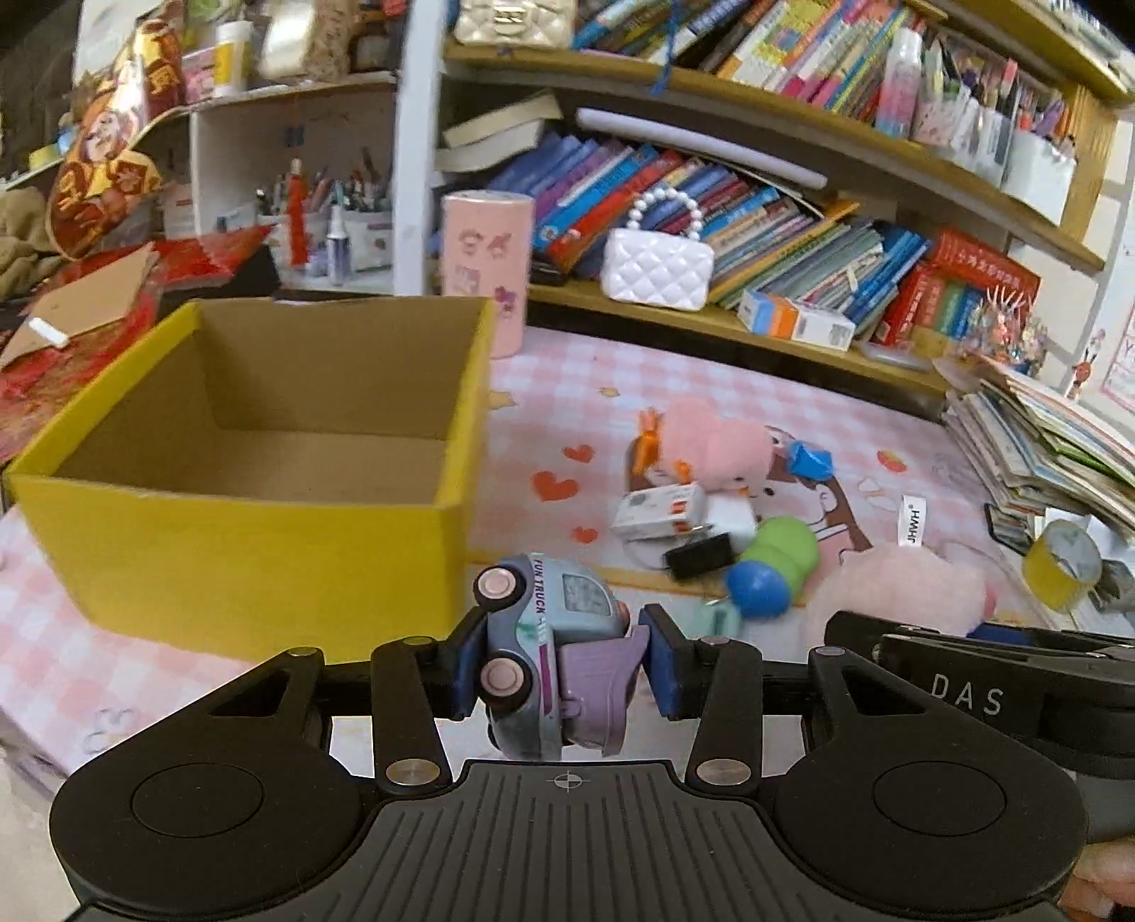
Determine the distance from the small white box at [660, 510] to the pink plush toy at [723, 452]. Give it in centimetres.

5.3 centimetres

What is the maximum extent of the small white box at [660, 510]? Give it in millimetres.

58 millimetres

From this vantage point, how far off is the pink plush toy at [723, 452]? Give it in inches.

12.5 inches

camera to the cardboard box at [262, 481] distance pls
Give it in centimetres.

33.0 centimetres

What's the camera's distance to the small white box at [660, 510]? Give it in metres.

0.316 metres

